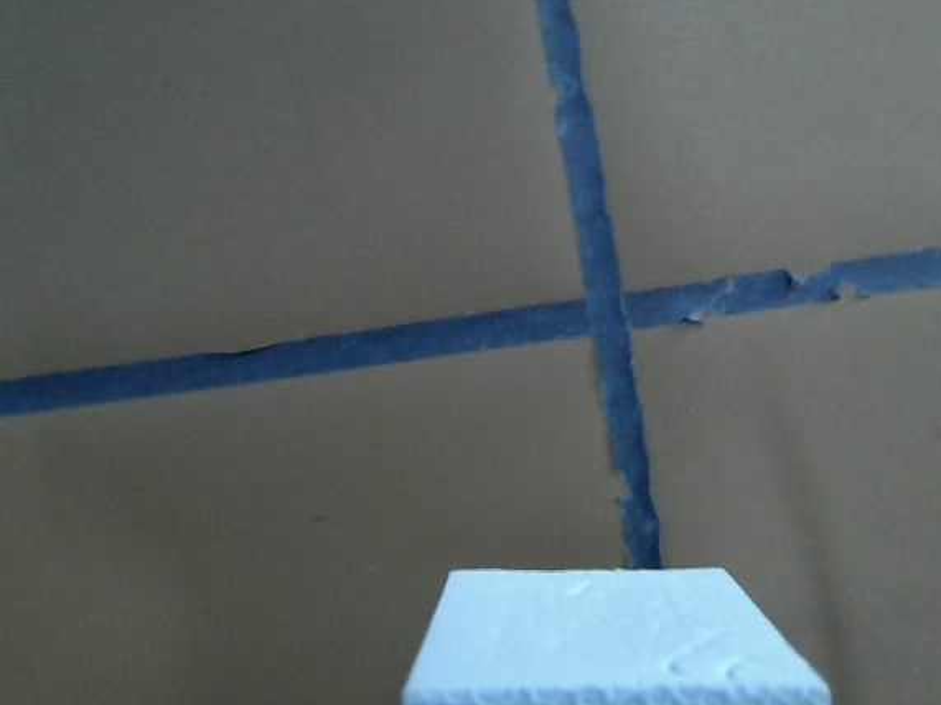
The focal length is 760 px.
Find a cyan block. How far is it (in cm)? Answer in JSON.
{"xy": [529, 651], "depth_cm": 11.0}
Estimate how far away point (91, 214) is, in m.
0.20
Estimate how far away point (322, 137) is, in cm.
19.9
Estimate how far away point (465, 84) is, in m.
0.20
